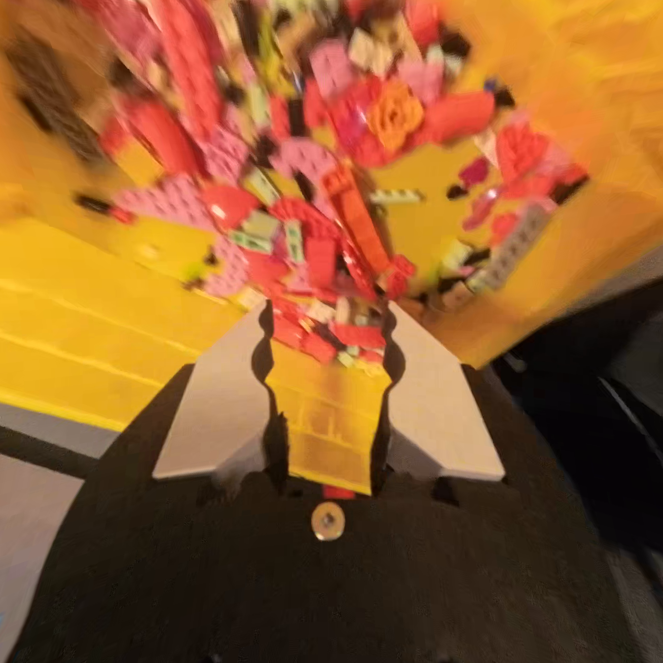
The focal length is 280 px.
The yellow bin seen at (89, 323) vs the surface at (608, 377): is the first one farther from the camera? (yes/no)
Answer: No.
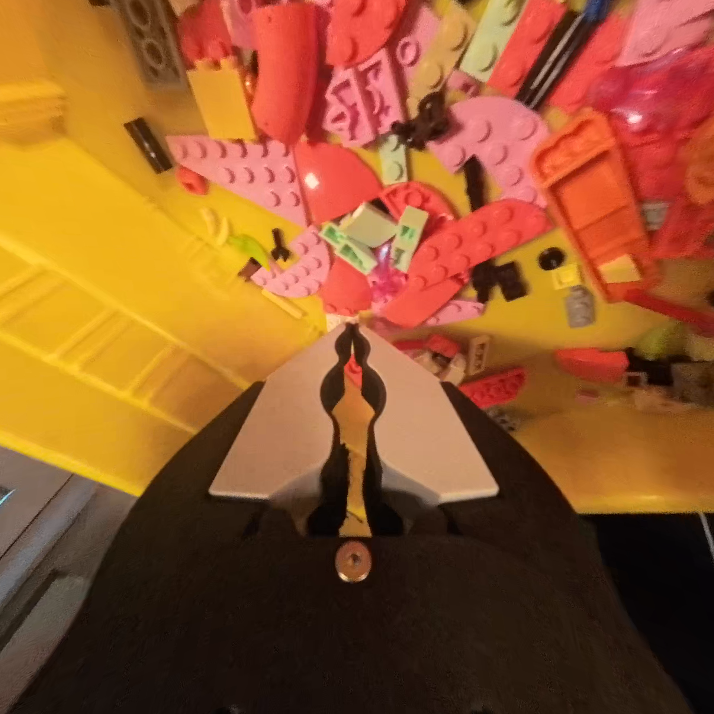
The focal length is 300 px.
The orange panel seen at (595, 200) vs the yellow bin seen at (96, 347): is the first one farther from the camera? (yes/no)
Answer: No.
